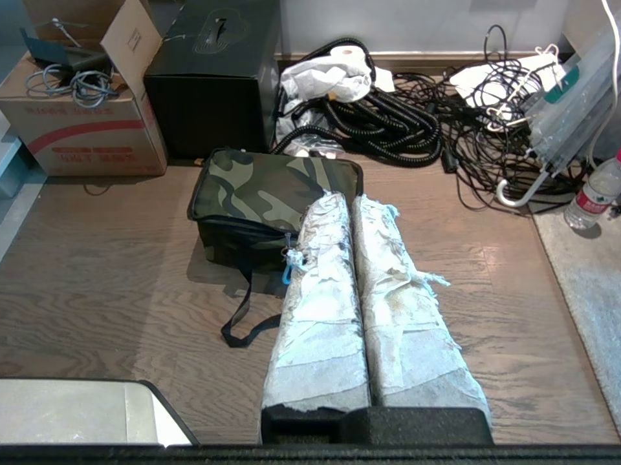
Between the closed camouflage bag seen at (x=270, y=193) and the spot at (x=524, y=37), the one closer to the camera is the closed camouflage bag seen at (x=270, y=193).
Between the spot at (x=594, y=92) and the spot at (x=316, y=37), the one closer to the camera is the spot at (x=594, y=92).
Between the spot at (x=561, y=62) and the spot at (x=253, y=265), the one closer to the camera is the spot at (x=253, y=265).
